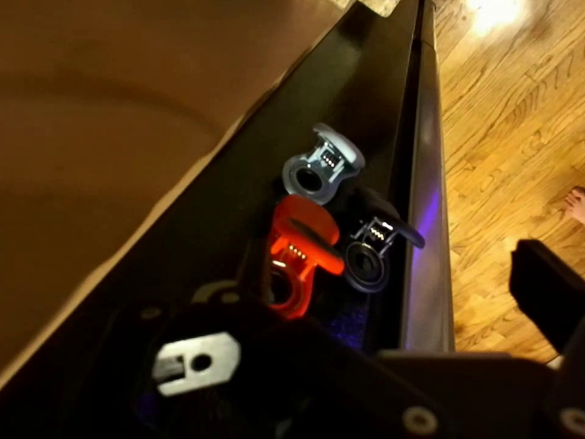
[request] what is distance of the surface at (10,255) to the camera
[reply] 130 millimeters
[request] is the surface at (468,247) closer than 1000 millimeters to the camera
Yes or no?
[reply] No
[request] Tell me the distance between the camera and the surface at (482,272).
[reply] 2295 millimeters
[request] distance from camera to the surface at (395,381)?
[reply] 76 millimeters
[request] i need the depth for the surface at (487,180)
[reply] 2065 millimeters
